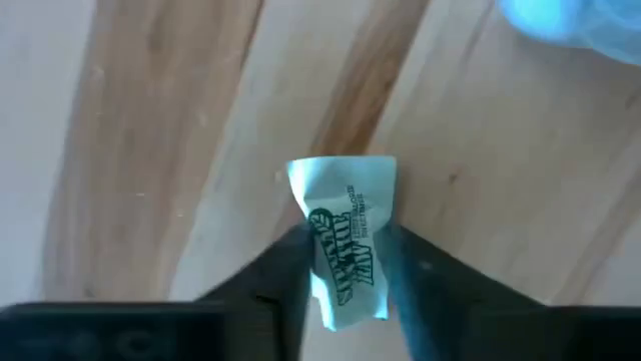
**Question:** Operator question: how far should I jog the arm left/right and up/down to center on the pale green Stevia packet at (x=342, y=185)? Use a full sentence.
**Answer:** Lining up the fingers on the pale green Stevia packet means moving them 5 millimeters to the left and 26 millimeters up.

